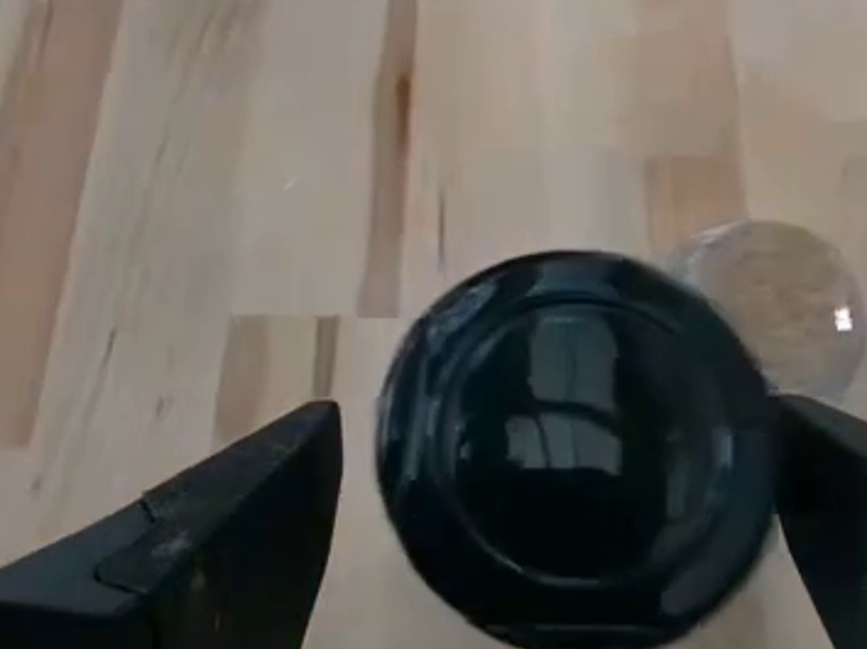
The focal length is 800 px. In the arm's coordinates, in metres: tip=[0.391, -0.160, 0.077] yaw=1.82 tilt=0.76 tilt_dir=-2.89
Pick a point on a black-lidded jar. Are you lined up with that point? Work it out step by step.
Black-lidded jar: at (576, 449)
Spot straight below the gripper: (543, 433)
Error right in the image ~ 0.002 m
Error up in the image ~ -0.008 m
Image right, in the arm's axes = (cos(yaw), sin(yaw)) = (cos(1.82), sin(1.82)) = (-0.247, 0.969)
Image up, in the arm's axes = (-sin(yaw), cos(yaw)) = (-0.969, -0.247)
Move = error right * image right + error up * image up = 0.002 * (-0.247, 0.969) + (-0.008) * (-0.969, -0.247) = (0.007, 0.004) m
New position = tip + move = (0.391, -0.160) + (0.007, 0.004) = (0.398, -0.156) m
Distance to move = sqrt(0.007**2 + 0.004**2) = 0.008 m
Lined up (within 0.02 m)? 0.008 < 0.02, so yes
